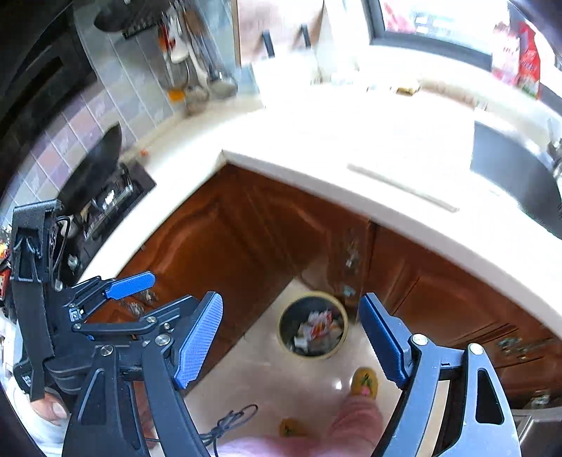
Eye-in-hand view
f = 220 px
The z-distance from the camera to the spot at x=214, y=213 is 562 mm.
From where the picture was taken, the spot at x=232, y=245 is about 669 mm away.
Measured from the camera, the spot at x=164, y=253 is 495 mm away.
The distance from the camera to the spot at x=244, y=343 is 985 mm.
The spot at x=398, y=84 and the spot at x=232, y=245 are 725 mm apart.
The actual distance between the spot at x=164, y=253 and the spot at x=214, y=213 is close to 174 mm.
